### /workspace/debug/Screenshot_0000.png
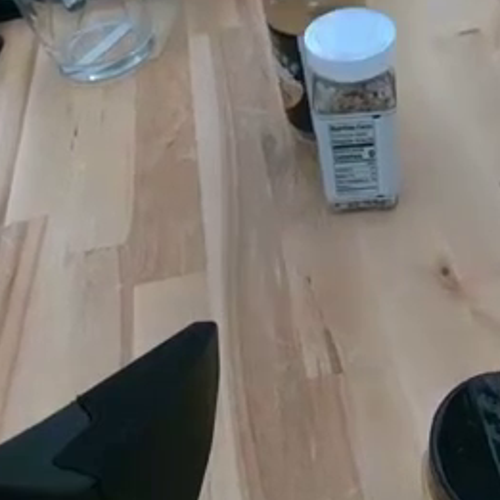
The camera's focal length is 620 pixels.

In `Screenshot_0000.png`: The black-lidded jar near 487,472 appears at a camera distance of 161 millimetres.
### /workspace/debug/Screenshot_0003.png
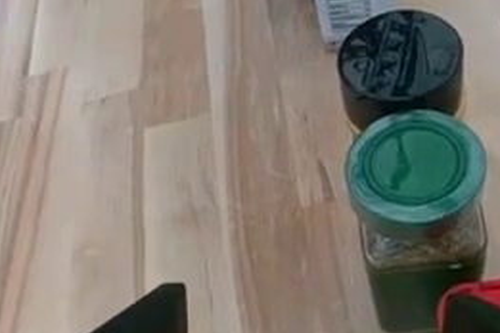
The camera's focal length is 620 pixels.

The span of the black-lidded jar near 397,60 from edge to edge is 43 millimetres.
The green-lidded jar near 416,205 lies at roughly 193 millimetres from the camera.
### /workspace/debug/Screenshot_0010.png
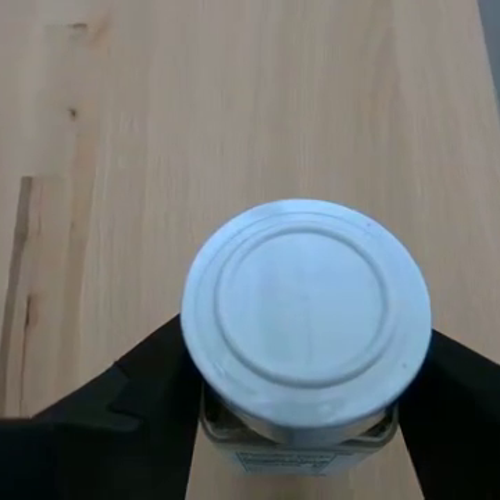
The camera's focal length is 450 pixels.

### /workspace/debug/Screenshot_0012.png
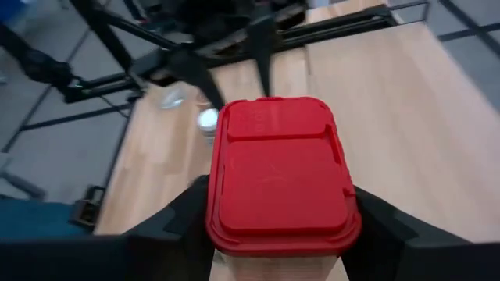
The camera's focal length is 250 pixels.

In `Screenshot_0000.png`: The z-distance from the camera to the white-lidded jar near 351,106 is 307 millimetres.
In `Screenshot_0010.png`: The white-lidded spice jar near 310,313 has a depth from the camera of 80 millimetres.
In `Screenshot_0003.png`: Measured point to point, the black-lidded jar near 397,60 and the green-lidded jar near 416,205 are 58 millimetres apart.
